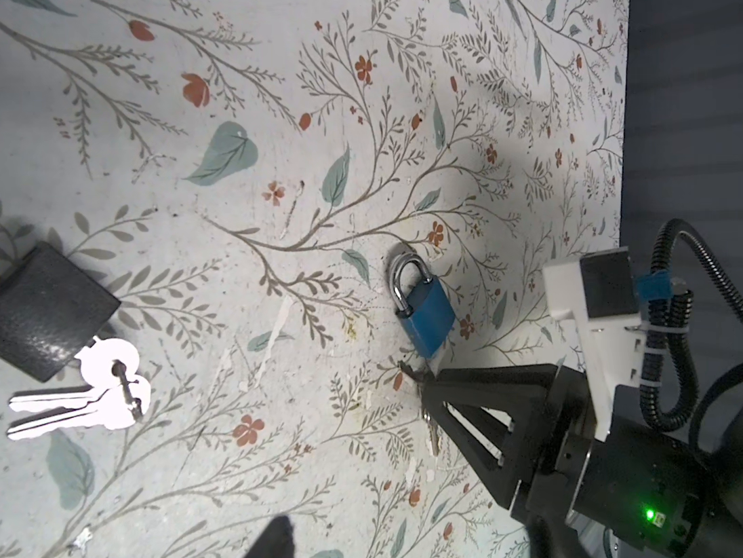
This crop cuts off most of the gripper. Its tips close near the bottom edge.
The dark grey padlock at (41,312) on the left side of the tool? (Y/N)
Answer: Y
Would you say the end effector should go up or down, in its camera view, to point directly at the dark grey padlock at (41,312)?
Answer: up
What's the approach distance from the fingertips to the dark grey padlock at (41,312)? Answer in cm. Digits only.
Answer: 6.0
